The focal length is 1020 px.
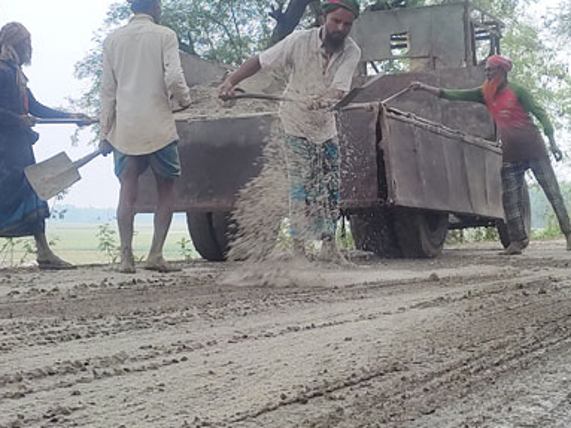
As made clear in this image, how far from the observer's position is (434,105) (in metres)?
10.7

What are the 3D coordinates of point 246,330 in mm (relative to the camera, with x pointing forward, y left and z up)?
(4386, 164, -496)

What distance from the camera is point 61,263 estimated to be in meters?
8.83

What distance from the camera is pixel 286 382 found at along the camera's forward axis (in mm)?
3169

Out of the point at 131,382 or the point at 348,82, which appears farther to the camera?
the point at 348,82

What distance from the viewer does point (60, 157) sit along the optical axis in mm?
8647

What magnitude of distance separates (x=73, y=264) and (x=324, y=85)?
2957mm

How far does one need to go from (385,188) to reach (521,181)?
310 cm

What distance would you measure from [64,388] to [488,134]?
29.0ft

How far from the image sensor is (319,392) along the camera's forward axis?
9.89ft

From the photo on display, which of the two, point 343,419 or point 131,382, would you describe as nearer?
point 343,419

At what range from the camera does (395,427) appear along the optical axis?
2.63 metres

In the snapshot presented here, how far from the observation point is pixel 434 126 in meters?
9.59

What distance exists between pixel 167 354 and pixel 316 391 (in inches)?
34.5

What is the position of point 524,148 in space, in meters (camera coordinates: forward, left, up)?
(10.95, -2.59, 0.71)

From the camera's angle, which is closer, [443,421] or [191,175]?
[443,421]

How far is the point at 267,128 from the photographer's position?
8.89m

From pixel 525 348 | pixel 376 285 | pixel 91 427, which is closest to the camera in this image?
pixel 91 427

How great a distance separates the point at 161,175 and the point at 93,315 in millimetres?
3075

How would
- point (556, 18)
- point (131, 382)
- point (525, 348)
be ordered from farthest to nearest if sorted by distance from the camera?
point (556, 18), point (525, 348), point (131, 382)

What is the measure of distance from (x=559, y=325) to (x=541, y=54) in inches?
1668

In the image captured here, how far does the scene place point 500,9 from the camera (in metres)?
28.3

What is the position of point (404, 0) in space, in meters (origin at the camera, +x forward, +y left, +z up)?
(23.10, -2.73, 4.88)
